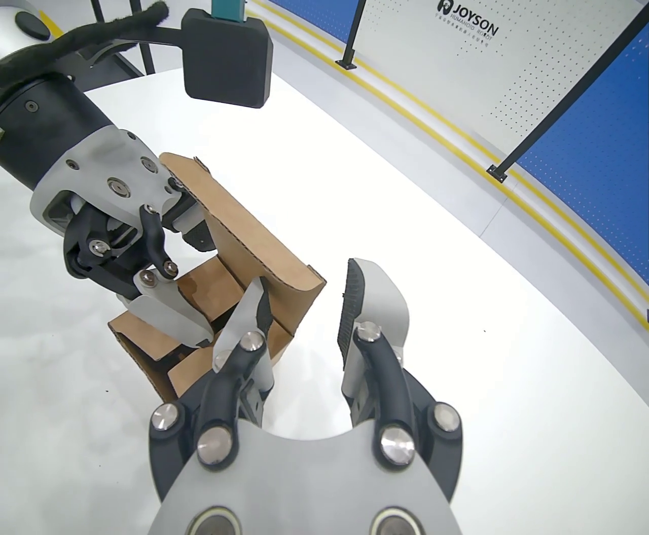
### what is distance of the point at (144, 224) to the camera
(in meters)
Around 0.124 m.

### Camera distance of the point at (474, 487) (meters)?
It's roughly 0.221 m from the lens.

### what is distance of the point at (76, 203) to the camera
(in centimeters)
11.3 cm.

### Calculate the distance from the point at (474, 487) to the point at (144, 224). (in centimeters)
It comes to 34.5 cm.

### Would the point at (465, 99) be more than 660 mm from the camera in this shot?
Yes.

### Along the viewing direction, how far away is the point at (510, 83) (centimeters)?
The camera is 129.6 cm from the point at (510, 83).

